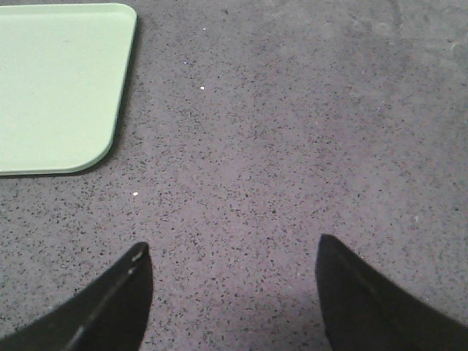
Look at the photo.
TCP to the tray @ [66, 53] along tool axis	33.9 centimetres
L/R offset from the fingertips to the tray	19.7 centimetres left
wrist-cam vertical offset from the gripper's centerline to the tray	4.7 centimetres up
